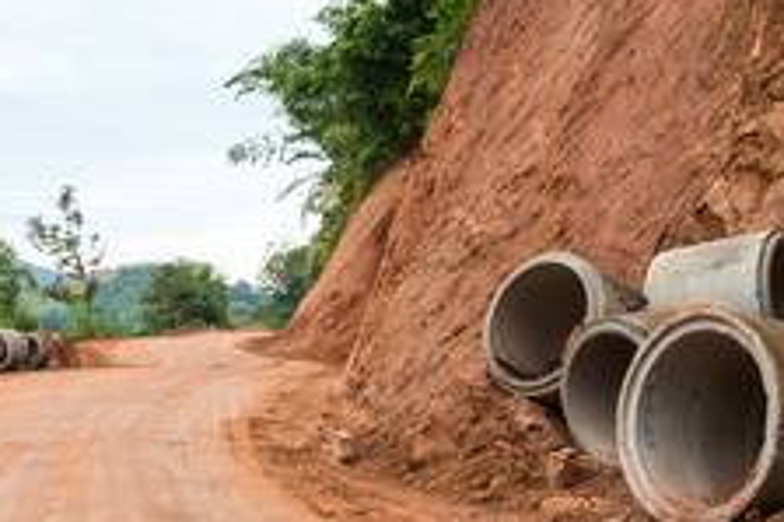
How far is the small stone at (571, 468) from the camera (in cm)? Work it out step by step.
Endpoints: (544, 468), (592, 468)
Real size ≈ 33.4 cm
Size in pixels = 592 - 544 = 48 px
Focal length ≈ 890 px
Distance = focal length · real size / size in pixels = 890 · 33.4 / 48 = 619.3 cm
